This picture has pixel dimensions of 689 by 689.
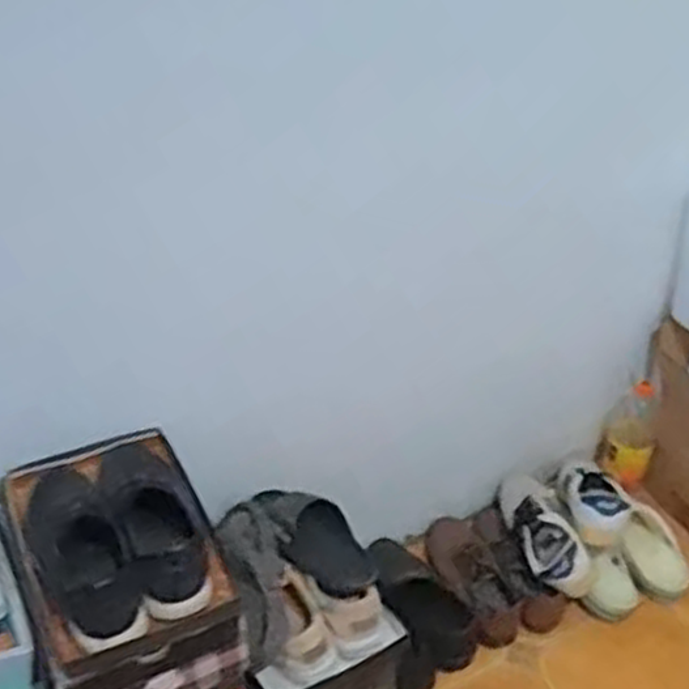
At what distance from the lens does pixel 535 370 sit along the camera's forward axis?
174.3 centimetres

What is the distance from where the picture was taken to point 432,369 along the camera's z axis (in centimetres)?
162.8

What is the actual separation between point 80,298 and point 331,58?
423 millimetres

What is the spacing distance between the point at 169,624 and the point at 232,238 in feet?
1.559

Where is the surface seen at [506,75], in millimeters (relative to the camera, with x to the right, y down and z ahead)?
(223, -370, 1315)

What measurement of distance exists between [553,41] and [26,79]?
2.715 ft

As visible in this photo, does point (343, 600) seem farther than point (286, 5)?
Yes

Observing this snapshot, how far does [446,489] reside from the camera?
1.788 m

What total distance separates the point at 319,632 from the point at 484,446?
58.5cm

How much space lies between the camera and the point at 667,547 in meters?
1.681

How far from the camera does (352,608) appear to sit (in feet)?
4.407

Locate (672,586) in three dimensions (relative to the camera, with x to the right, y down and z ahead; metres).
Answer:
(0.579, 0.427, 1.687)

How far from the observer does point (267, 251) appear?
1270 millimetres

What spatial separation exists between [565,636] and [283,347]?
707 mm

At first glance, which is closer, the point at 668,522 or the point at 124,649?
the point at 124,649

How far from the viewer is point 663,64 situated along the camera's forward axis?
4.848 ft

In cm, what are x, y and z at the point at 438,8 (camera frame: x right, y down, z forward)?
(11.1, -39.8, 113.5)

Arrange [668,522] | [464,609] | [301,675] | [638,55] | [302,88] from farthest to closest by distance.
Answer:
[668,522] → [464,609] → [638,55] → [301,675] → [302,88]

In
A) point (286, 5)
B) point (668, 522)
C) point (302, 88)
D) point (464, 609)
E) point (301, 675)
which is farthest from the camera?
point (668, 522)

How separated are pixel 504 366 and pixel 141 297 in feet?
2.404

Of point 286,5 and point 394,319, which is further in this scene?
point 394,319

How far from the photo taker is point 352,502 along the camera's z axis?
1.712 m

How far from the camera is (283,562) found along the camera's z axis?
1339 millimetres
